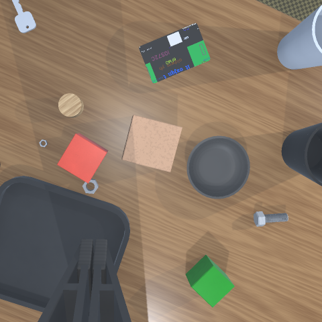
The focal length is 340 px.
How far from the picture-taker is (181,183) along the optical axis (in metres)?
0.49

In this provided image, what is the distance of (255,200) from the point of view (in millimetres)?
503

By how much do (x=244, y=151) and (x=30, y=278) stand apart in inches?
13.85

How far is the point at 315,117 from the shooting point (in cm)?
50.2

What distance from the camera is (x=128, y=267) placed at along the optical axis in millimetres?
490

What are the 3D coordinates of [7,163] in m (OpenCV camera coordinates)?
(-0.216, 0.004, 0.457)

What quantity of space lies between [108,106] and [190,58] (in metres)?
0.13

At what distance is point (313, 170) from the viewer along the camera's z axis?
19.40 inches

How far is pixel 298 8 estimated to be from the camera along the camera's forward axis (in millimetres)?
1232

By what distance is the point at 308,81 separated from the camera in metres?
0.50

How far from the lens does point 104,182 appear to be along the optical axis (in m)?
0.47

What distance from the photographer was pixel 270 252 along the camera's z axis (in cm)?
51.2

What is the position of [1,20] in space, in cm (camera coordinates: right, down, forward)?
(-21.6, -19.1, 44.0)

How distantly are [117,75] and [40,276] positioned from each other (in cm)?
30.7

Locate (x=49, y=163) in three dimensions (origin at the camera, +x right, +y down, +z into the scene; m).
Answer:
(-0.157, 0.003, 0.464)
